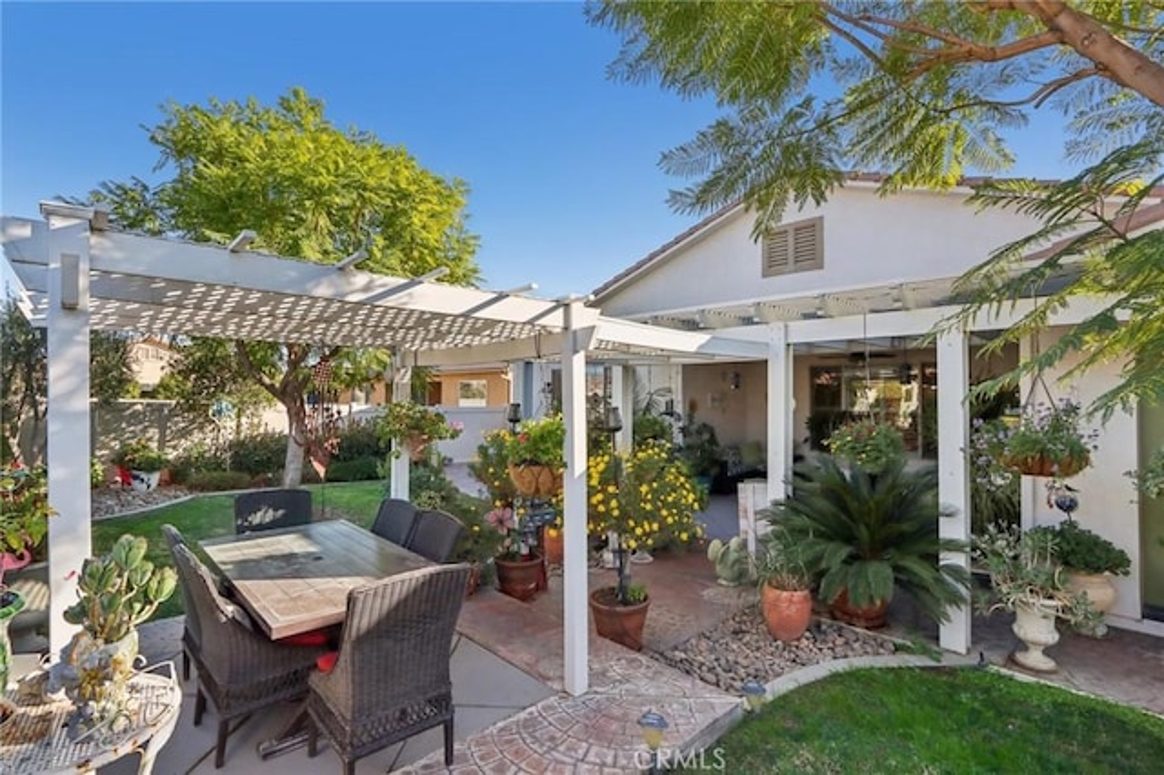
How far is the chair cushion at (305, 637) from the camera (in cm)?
362.7
